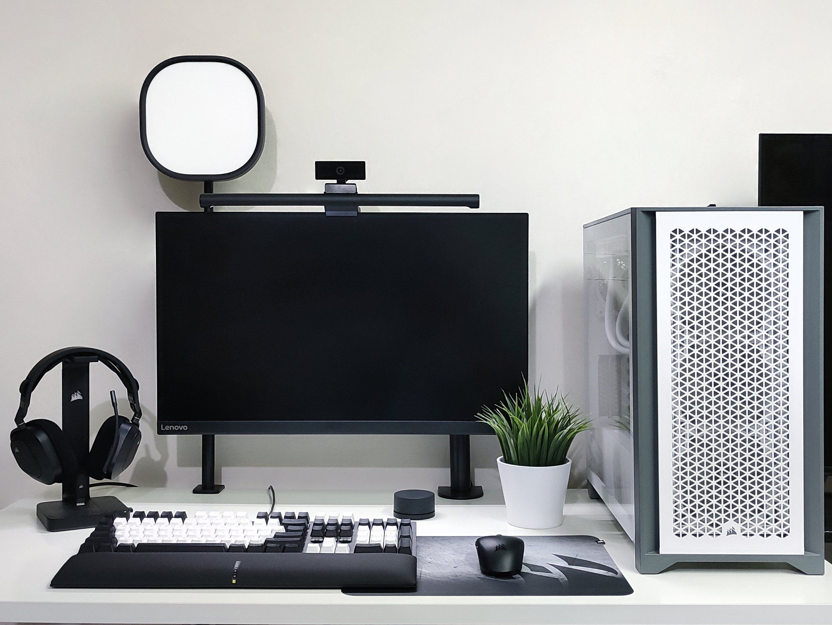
Decide: the headphone stand at (80, 444) or the black desk mat at (535, 573), larger in actual size. Answer in a sentence. Going by longest dimension, the larger of the headphone stand at (80, 444) and the black desk mat at (535, 573) is the black desk mat.
Guess how far the mechanical keyboard at (243, 552) is from the lens. A rough figure will do. Answer in a sentence. As far as I can tell, the mechanical keyboard at (243, 552) is 1.3 metres from the camera.
